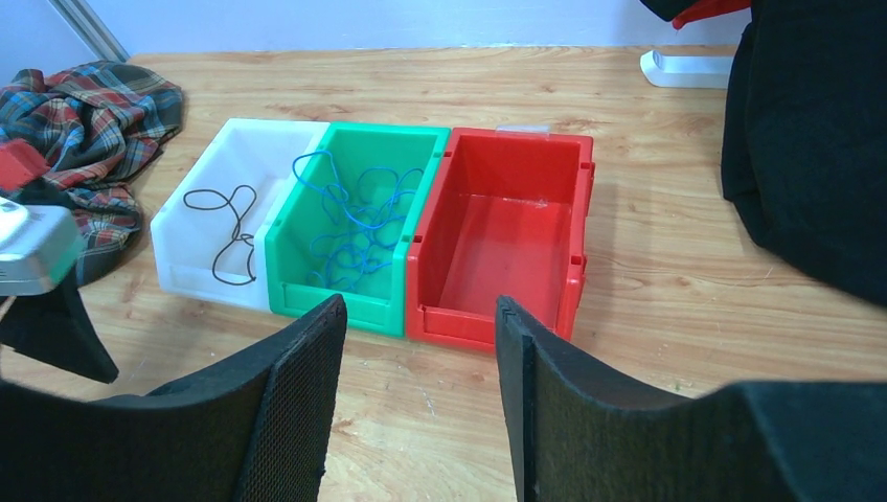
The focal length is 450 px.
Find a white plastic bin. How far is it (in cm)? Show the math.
Pixel: (253, 149)
Opposite edges: (200, 298), (257, 119)
Size in pixels = √((257 - 200)² + (298 - 119)²) = 188 px
Real size ≈ 18.7 cm
Depth = focal length · real size / size in pixels = 450 · 18.7 / 188 = 44.8 cm
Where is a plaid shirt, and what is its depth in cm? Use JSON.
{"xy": [96, 114], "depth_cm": 55.1}
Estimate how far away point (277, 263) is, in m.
0.36
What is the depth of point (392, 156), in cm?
43.2
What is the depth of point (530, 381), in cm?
9.4
